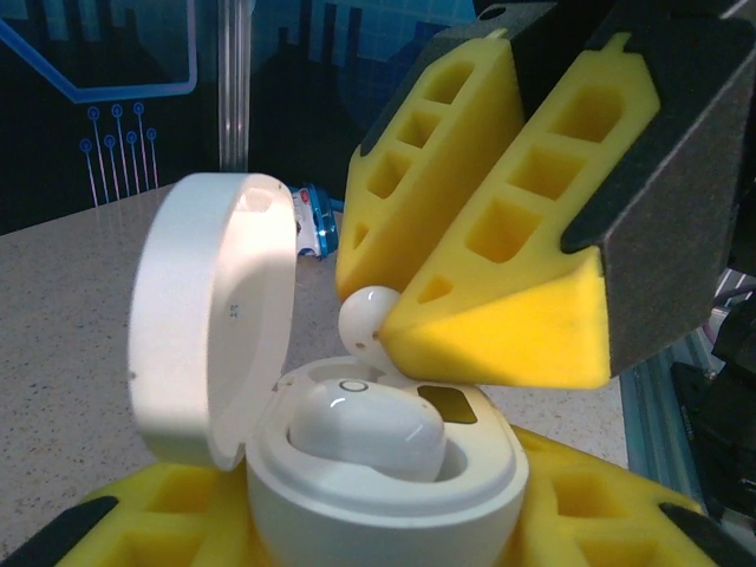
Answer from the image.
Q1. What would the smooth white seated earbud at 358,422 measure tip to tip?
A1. ~2.0 centimeters

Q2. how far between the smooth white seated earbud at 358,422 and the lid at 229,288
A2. ~2.8 centimeters

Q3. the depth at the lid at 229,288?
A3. ~6.8 centimeters

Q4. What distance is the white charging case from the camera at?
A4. ~4.5 centimeters

